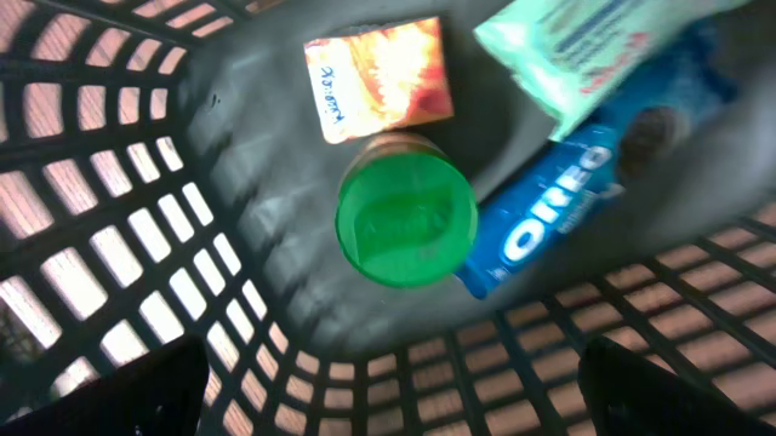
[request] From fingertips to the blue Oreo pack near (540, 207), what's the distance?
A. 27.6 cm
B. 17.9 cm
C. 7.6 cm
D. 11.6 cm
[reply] B.
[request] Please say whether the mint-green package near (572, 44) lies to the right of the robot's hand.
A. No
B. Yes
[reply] B.
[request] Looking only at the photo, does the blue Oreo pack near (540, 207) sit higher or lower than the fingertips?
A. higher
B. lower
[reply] A.
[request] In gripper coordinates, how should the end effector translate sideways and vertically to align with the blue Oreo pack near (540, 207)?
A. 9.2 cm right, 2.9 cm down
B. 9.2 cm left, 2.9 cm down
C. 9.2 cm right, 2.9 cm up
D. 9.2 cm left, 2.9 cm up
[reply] A.
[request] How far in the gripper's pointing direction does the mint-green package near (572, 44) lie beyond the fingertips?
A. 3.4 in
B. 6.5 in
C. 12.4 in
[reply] B.
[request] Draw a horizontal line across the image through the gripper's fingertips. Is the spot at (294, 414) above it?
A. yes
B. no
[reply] B.
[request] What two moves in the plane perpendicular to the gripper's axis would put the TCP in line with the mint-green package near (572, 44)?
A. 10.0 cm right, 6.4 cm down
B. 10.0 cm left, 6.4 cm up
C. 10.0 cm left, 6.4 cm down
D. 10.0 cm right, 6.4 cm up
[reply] D.
